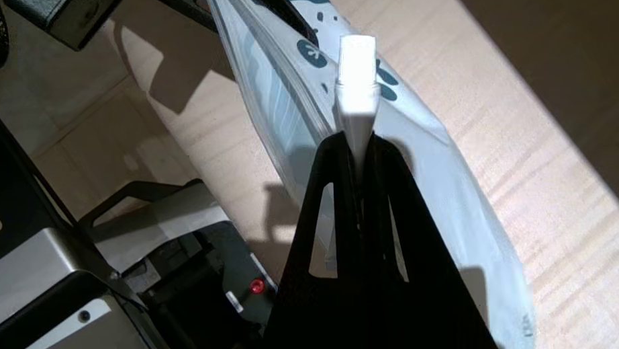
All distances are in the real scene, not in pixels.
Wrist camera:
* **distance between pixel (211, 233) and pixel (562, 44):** 67 centimeters
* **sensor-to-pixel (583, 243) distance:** 27 centimeters
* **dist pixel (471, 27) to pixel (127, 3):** 23 centimeters
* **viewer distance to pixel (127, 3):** 29 centimeters
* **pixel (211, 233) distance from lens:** 81 centimeters
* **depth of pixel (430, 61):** 28 centimeters
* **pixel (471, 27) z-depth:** 28 centimeters
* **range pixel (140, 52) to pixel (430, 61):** 19 centimeters
